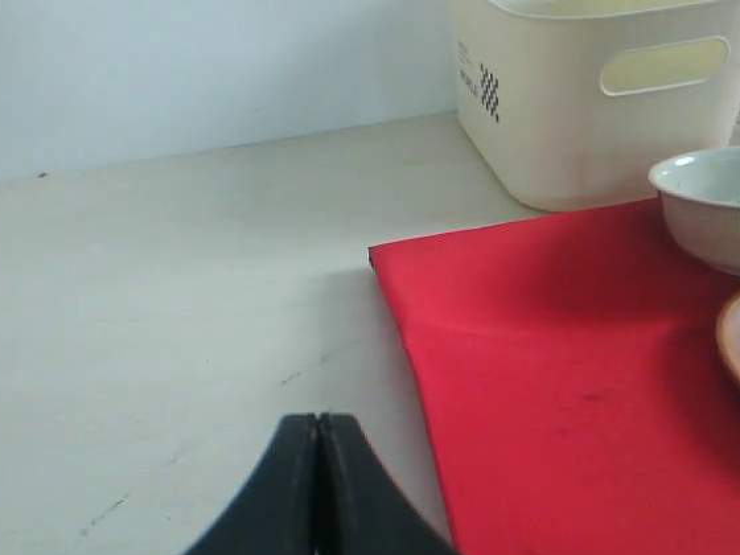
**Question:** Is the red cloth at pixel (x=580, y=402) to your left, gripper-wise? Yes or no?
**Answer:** No.

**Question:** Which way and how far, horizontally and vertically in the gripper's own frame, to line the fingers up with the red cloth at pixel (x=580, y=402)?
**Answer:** 12.8 centimetres to the right / 9.3 centimetres down.

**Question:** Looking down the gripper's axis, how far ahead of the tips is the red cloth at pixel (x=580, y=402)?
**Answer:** 18.0 centimetres.

